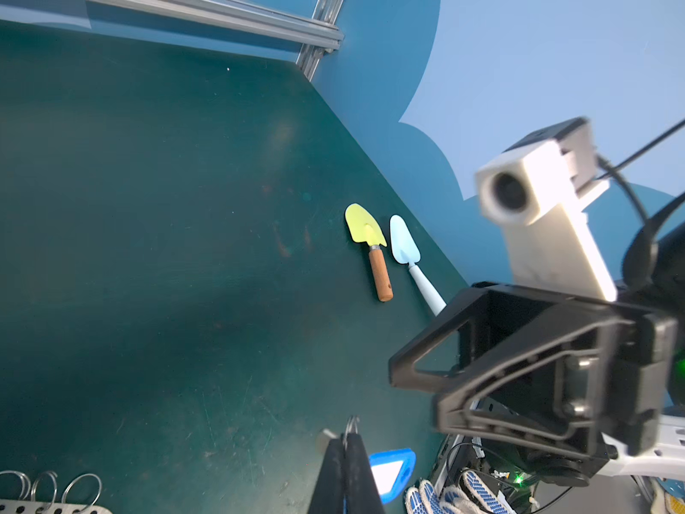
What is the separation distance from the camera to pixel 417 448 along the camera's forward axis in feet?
1.13

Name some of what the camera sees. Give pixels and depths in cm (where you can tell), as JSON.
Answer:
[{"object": "yellow trowel", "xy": [365, 231], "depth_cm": 49.3}, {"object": "tag", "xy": [392, 471]}]

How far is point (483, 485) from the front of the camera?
336 mm

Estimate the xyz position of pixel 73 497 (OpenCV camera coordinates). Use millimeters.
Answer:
(-191, 159, 190)

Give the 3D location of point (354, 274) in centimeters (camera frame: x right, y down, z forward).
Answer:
(1.8, 2.9, 44.0)

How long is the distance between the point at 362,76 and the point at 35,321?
648 millimetres

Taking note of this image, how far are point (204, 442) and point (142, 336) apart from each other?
4.22 inches

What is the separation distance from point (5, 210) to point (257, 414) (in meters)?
0.29

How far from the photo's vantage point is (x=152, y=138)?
1.254 ft

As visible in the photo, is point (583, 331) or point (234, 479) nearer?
point (583, 331)

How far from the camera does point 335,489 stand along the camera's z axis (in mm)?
67

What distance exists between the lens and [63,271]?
260mm

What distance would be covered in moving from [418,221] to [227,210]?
0.43 m

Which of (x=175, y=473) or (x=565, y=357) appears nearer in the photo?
(x=565, y=357)

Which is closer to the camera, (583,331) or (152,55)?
(583,331)

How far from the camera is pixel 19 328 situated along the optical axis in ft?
0.74

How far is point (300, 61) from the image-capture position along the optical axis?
2.235 feet

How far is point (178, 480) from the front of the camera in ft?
0.73
